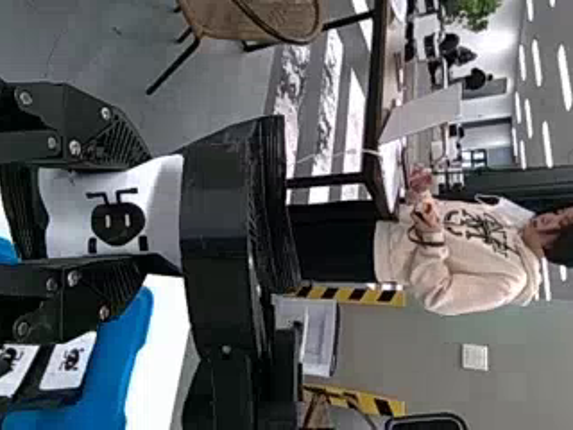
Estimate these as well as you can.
farther-by the point at column 360, row 212 vs the white-labelled black packet at column 117, row 221:
1.4 meters
depth reading for the point at column 289, row 307:
2.5 meters
the point at column 135, row 120 camera depth:
1.6 meters
distance from the white-labelled black packet at column 117, row 221 to the point at column 289, row 307:
2.5 meters
